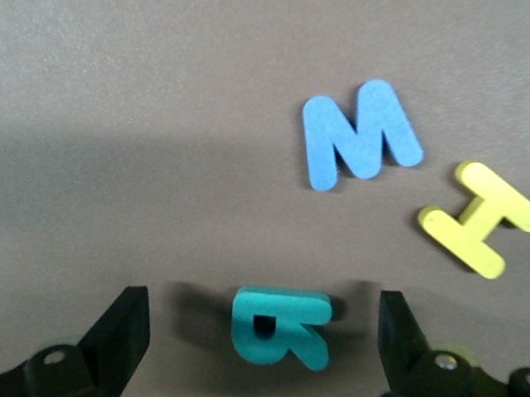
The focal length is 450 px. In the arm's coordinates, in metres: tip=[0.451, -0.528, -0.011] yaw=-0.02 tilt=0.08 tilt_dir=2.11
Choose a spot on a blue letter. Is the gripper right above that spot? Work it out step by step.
Blue letter: at (382, 120)
Going straight down, the gripper lands at: (264, 317)
Error right in the image ~ 0.042 m
Error up in the image ~ 0.071 m
Image right, in the arm's axes = (cos(yaw), sin(yaw)) = (cos(-0.02), sin(-0.02)) = (1.000, -0.020)
Image up, in the arm's axes = (-sin(yaw), cos(yaw)) = (0.020, 1.000)
Move = error right * image right + error up * image up = 0.042 * (1.000, -0.020) + 0.071 * (0.020, 1.000) = (0.043, 0.070) m
Target = tip + move = (0.451, -0.528) + (0.043, 0.070) = (0.494, -0.458) m
Distance to move = sqrt(0.043**2 + 0.070**2) = 0.082 m
Lined up (within 0.02 m)? 0.082 >= 0.02, so no
